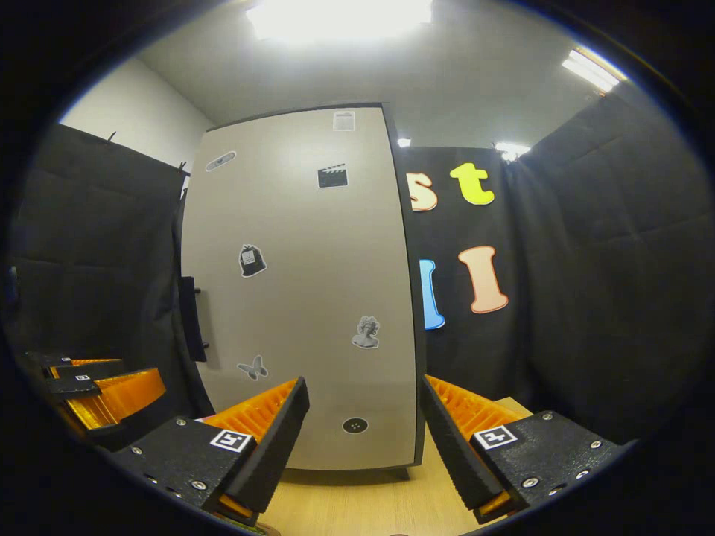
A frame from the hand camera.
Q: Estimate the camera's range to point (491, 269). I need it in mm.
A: 800 mm
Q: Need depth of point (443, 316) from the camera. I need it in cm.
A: 77 cm
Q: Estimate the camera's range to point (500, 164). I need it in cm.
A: 91 cm
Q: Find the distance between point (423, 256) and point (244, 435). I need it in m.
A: 0.83 m
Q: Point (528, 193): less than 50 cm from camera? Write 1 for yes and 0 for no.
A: 0
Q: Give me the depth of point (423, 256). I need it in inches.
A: 33 in
